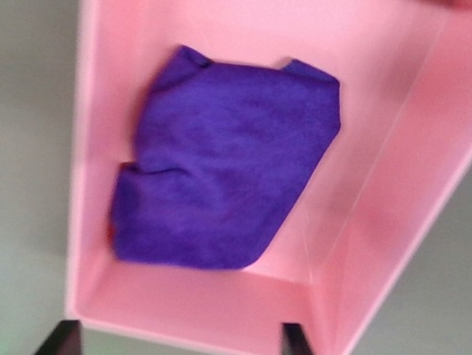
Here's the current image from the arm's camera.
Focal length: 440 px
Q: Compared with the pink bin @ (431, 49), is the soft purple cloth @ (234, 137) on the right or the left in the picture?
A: left
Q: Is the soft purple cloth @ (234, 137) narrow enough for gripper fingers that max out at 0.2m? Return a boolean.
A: True
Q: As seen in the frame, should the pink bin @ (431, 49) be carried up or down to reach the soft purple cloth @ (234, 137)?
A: down
